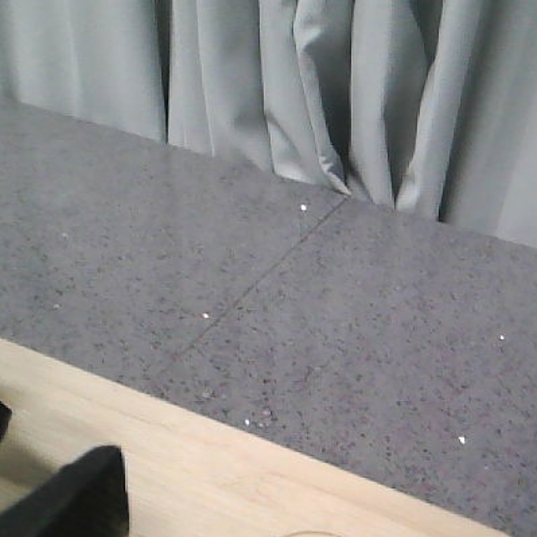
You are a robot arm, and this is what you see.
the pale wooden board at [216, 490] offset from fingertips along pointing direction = 6 in
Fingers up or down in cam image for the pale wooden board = down
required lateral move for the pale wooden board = left
